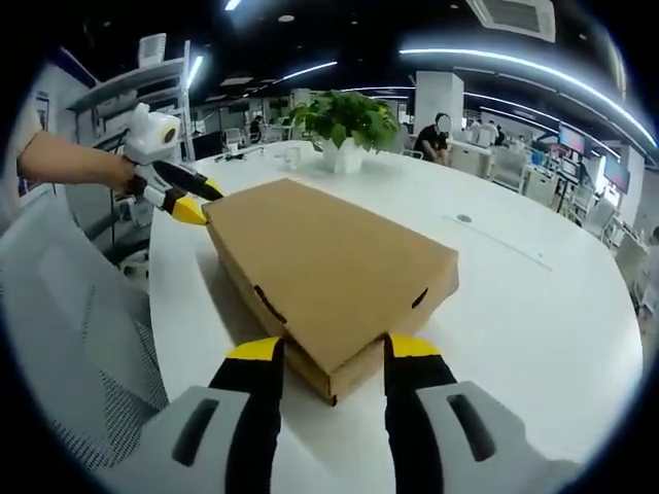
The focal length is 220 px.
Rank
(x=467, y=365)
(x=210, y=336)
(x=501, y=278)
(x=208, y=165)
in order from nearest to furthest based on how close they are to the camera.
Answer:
(x=467, y=365)
(x=210, y=336)
(x=501, y=278)
(x=208, y=165)

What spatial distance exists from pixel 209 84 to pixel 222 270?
6.951m

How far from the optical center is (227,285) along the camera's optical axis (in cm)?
27.0

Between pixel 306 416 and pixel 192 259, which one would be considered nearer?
pixel 306 416

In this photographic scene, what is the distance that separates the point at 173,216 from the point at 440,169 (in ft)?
3.302

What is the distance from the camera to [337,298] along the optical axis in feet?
0.427

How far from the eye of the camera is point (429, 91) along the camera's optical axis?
4024mm

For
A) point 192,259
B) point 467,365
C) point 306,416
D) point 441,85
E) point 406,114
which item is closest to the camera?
point 306,416

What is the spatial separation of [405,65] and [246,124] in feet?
15.941

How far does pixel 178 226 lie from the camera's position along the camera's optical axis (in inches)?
16.65

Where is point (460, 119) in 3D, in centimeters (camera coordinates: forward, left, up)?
(426.0, -342.7, 325.3)

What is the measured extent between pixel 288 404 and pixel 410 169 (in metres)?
0.893

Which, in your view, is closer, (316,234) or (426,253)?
(426,253)

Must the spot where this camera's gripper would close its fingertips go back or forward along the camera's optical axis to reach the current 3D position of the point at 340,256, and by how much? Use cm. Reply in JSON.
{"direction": "forward", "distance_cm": 3.9}

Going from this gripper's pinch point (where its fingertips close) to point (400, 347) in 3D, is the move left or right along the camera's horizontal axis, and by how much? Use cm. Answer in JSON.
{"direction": "right", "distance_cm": 2.1}

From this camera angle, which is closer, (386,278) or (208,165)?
(386,278)

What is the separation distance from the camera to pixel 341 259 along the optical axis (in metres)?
0.164

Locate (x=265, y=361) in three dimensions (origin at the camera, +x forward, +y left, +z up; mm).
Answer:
(80, 28, -51)

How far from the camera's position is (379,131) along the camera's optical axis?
0.616m

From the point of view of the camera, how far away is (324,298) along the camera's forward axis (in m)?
0.131

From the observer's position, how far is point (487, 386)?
136mm

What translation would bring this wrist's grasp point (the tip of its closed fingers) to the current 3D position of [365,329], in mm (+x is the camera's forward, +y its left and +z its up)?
(-18, -7, 9)

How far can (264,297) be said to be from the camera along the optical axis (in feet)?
0.439

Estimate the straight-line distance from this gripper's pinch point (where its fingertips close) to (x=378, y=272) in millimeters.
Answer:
47

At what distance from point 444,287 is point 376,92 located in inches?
269.91

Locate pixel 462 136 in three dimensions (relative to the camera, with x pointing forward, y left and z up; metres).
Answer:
(4.067, -3.205, 2.595)

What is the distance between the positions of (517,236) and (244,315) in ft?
1.869
